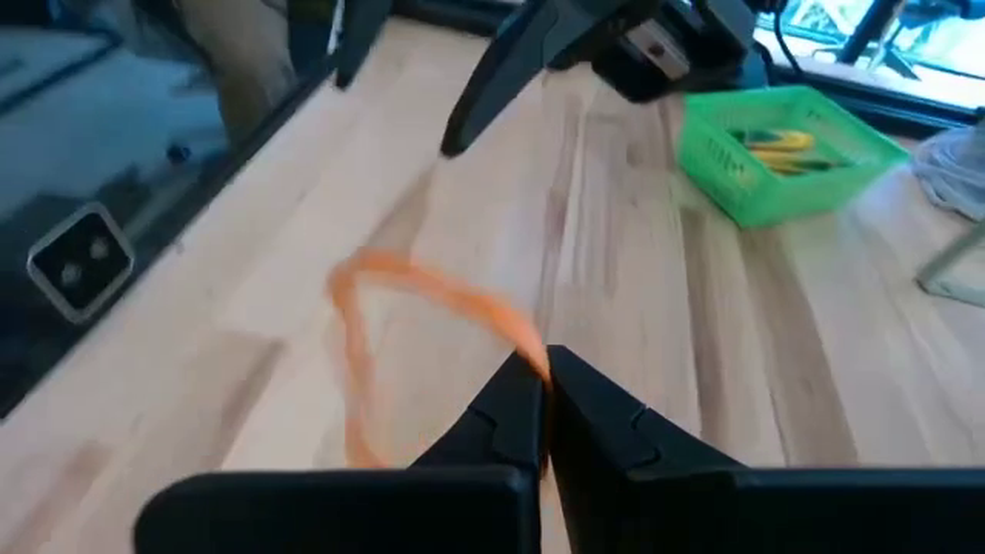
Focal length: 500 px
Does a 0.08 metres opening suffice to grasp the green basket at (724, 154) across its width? No
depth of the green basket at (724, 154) Around 379 millimetres
